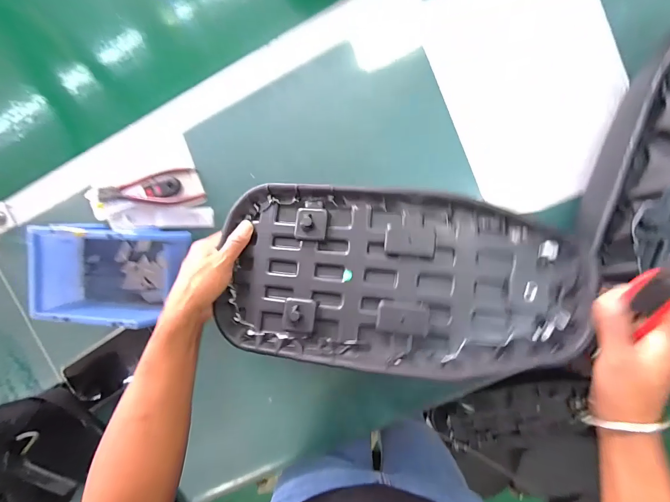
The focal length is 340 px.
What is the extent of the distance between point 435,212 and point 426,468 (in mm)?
437

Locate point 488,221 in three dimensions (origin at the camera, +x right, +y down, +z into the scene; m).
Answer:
(0.152, -0.030, 0.333)

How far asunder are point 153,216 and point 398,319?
1.189 feet

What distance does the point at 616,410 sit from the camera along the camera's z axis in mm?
286

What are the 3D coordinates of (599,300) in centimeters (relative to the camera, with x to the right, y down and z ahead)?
(23.2, 4.4, 29.4)

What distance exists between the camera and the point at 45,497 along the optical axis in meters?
0.486

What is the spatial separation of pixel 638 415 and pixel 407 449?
0.381 meters

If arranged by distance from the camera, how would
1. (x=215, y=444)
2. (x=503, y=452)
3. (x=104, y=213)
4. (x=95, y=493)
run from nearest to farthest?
(x=95, y=493) < (x=104, y=213) < (x=215, y=444) < (x=503, y=452)

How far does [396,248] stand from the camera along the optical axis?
34.6 cm

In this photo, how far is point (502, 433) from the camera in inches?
33.15

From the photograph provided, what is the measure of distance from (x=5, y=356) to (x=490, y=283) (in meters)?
0.703

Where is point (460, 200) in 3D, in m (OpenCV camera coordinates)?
(0.127, -0.051, 0.339)

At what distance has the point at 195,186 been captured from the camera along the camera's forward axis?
47.9cm

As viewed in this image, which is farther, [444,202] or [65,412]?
[65,412]

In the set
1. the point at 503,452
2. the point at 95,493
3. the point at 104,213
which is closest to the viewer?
the point at 95,493

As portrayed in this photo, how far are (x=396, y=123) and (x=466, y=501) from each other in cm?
52.3

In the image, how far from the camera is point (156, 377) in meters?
0.320

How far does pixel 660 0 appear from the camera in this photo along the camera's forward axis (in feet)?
1.414

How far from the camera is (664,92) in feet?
1.134

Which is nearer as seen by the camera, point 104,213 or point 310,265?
point 310,265

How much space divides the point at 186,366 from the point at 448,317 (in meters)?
0.270

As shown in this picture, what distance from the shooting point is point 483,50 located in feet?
1.502

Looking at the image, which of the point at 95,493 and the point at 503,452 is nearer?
the point at 95,493
